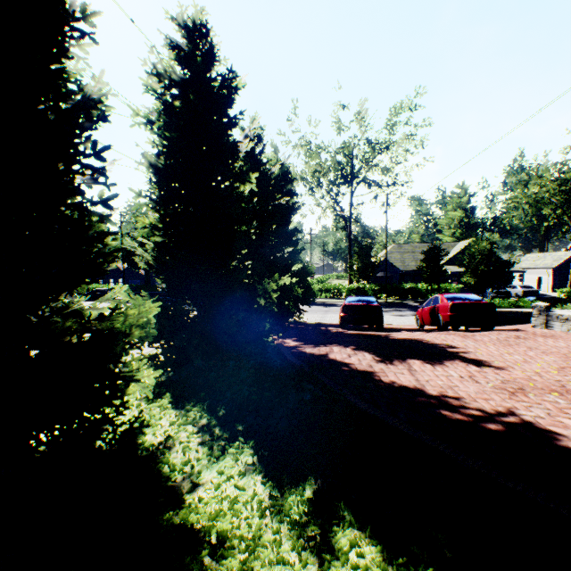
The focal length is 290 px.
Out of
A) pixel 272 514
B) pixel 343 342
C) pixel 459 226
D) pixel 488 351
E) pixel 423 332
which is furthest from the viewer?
pixel 459 226

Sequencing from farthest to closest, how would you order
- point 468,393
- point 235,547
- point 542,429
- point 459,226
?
point 459,226 → point 468,393 → point 542,429 → point 235,547

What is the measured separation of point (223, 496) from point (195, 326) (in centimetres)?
547

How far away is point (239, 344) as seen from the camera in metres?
8.50

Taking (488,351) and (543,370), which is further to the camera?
(488,351)

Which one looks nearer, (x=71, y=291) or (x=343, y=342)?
(x=71, y=291)

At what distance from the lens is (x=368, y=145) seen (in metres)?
31.0

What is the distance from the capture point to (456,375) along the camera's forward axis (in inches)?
245

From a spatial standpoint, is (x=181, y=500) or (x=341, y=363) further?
(x=341, y=363)

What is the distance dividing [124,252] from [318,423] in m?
41.4

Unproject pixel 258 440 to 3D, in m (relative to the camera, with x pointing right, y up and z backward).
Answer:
(-0.43, -2.42, -4.46)

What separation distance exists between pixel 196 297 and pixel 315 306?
21758 mm

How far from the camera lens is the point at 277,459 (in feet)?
12.8

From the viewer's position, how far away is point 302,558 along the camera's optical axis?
107 inches

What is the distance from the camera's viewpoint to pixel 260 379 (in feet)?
20.1

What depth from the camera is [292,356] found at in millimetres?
7574

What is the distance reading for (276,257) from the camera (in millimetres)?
13297

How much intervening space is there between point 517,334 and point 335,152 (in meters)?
27.3

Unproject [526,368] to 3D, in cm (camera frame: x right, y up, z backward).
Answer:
(549, -190, -650)

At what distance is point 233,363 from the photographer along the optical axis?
24.6ft

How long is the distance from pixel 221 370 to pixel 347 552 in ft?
16.3

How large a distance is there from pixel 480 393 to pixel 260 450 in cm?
415

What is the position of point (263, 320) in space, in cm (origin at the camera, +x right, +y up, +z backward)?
(-69, -111, -898)
